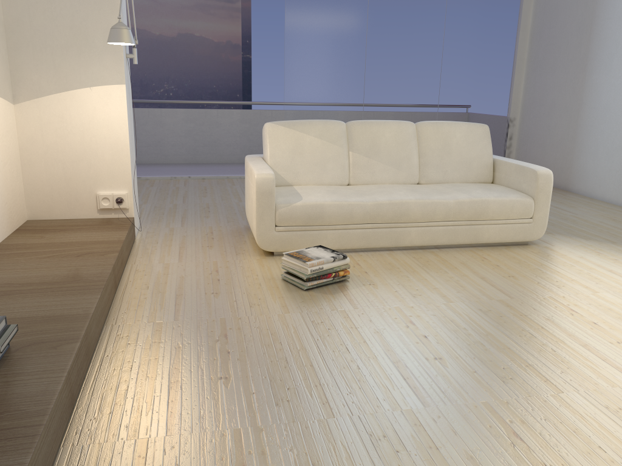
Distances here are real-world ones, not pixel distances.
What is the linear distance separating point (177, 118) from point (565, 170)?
16.2ft

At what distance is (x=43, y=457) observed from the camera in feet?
4.90

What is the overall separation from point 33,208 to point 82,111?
759 millimetres

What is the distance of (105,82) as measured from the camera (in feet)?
11.9

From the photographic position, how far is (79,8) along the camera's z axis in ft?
11.4

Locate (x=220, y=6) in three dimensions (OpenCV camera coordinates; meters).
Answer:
(-2.04, -5.11, 12.17)

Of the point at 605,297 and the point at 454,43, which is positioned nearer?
the point at 605,297

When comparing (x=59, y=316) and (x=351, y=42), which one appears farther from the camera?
(x=351, y=42)

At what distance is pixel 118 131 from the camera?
3716 mm

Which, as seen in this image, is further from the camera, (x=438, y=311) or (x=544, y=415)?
(x=438, y=311)

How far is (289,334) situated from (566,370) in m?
1.18

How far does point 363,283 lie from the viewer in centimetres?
314

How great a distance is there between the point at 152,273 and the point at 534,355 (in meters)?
2.13

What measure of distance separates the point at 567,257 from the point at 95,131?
335 cm

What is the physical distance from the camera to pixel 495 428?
1821mm

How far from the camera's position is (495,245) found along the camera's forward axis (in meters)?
3.96

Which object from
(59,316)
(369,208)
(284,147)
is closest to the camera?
(59,316)

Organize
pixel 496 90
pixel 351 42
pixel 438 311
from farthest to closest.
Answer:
pixel 496 90 > pixel 351 42 > pixel 438 311

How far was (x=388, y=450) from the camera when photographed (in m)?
1.70

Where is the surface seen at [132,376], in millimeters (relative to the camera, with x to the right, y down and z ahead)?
(-694, 557, 2089)

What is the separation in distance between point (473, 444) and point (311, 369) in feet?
2.28

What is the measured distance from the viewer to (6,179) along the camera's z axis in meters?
3.36

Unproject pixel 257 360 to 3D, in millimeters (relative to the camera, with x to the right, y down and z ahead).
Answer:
(-221, 528, 2237)
